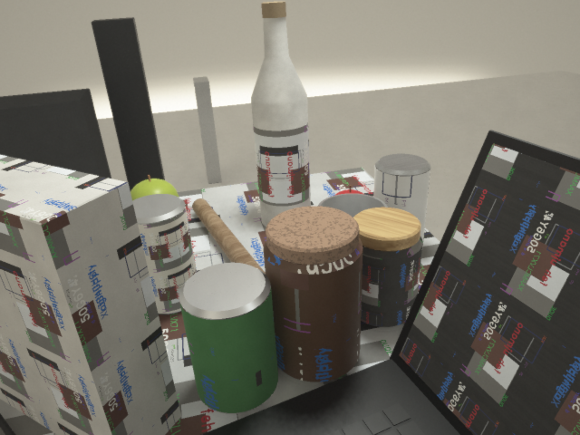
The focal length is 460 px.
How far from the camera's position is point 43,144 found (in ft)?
5.223

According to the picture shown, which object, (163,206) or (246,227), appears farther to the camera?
(246,227)

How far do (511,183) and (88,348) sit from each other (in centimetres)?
31.3

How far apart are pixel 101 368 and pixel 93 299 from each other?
5.1 centimetres

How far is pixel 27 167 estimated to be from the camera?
32.7 centimetres

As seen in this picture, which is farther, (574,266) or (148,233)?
(148,233)

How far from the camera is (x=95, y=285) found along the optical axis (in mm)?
287

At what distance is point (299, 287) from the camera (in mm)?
368

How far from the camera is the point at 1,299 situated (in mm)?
319

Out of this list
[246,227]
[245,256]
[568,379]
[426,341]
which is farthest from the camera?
[246,227]

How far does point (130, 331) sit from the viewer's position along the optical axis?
0.321 meters

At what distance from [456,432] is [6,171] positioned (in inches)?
14.98

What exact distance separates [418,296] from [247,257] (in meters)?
0.230

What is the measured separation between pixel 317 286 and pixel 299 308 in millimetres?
27

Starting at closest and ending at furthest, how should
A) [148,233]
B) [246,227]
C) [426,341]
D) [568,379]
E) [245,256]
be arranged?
[568,379] → [426,341] → [148,233] → [245,256] → [246,227]

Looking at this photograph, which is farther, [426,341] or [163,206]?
[163,206]

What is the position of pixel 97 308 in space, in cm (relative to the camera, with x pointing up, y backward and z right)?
(-5.7, -29.2, -12.1)

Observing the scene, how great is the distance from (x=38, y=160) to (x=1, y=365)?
1425 millimetres

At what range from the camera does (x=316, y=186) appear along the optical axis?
2.660ft

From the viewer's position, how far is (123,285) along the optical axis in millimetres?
307

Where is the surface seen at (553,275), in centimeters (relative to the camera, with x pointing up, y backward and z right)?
(-3.8, -30.5, 17.4)

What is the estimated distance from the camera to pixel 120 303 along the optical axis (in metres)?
0.308

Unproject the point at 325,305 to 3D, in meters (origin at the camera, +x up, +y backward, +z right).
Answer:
(-0.072, -0.374, 0.029)
